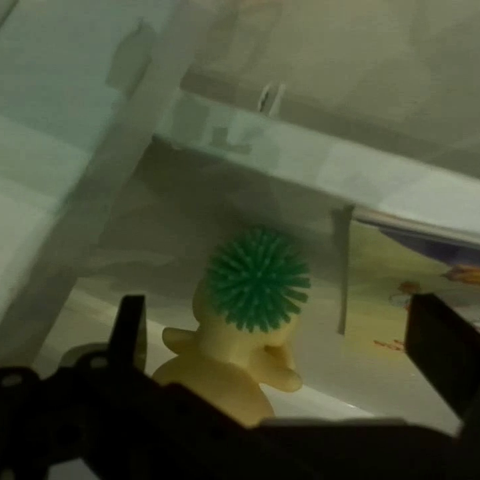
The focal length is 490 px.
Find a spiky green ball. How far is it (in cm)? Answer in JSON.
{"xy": [257, 281], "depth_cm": 18.2}
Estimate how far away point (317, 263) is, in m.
0.201
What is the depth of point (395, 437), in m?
0.091
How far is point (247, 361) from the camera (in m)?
0.216
